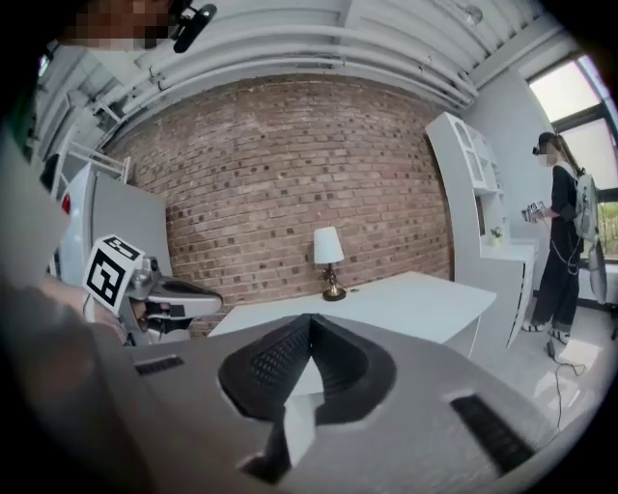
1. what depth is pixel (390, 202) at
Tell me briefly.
Pixel (390, 202) appears at a camera distance of 92.3 cm.
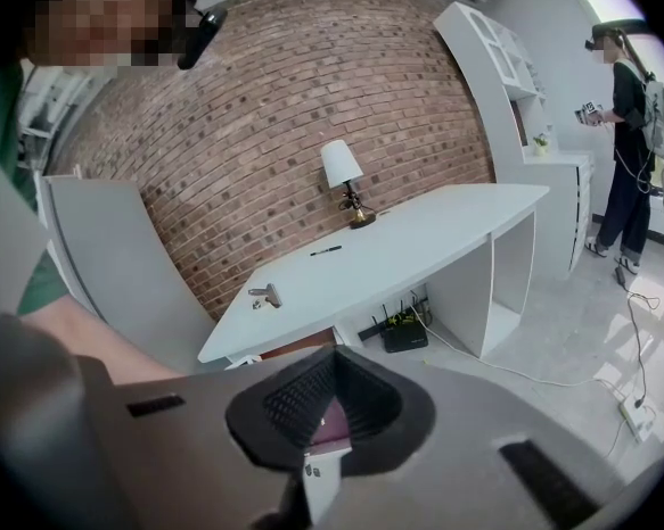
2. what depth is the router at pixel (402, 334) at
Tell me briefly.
The router at pixel (402, 334) appears at a camera distance of 95.9 cm.
